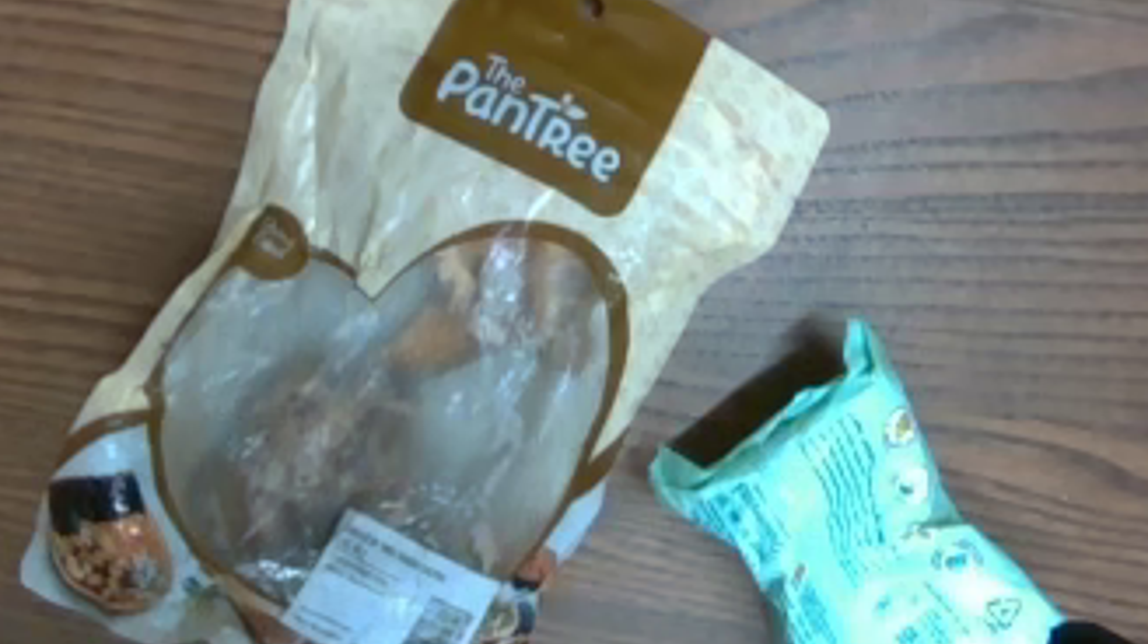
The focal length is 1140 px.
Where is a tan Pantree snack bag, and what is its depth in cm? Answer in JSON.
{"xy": [530, 159], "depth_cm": 30.5}
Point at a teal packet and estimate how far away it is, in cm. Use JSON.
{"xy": [918, 617], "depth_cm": 31.1}
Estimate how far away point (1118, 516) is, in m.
0.334
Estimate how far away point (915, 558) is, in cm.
30.9
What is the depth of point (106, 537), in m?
0.306
